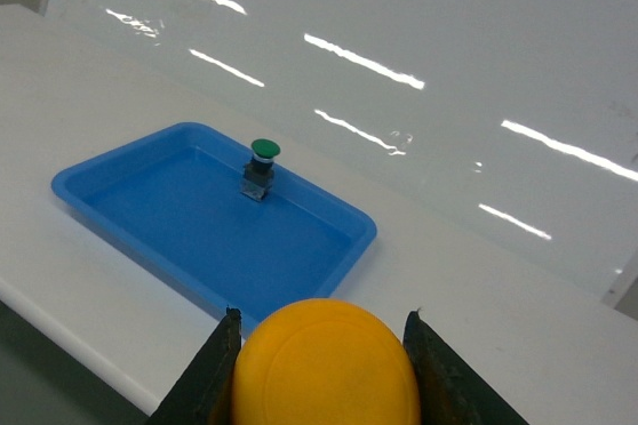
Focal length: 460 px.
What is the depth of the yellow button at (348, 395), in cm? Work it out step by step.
Physical span: about 3.5 cm
Edges: (232, 395), (417, 395)
Span in pixels = 417 - 232 = 185 px
Depth = focal length * physical span / span in pixels = 460 * 3.5 / 185 = 8.7 cm
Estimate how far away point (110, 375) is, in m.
0.383
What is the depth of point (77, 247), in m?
0.478
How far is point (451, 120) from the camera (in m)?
0.693
